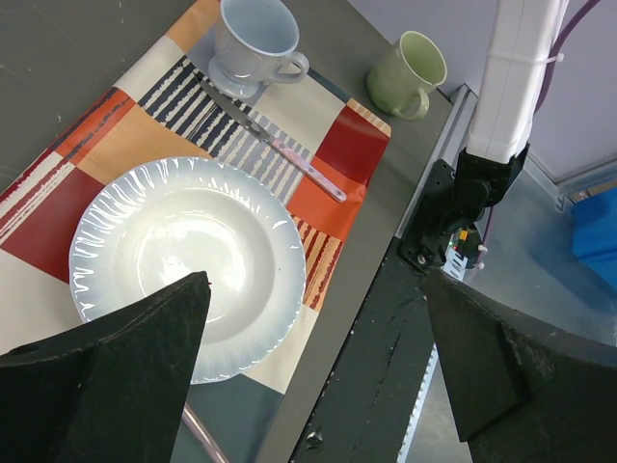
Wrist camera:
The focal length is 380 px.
### Along the gripper's axis, how far is the white mug ahead of the jaws?
1: 14.3 inches 2: 25.0 inches 3: 8.2 inches
1

### Which way, and how far, should the hand shift sideways to be centered on the white mug?
1: left: 2.7 inches 2: right: 2.7 inches
1

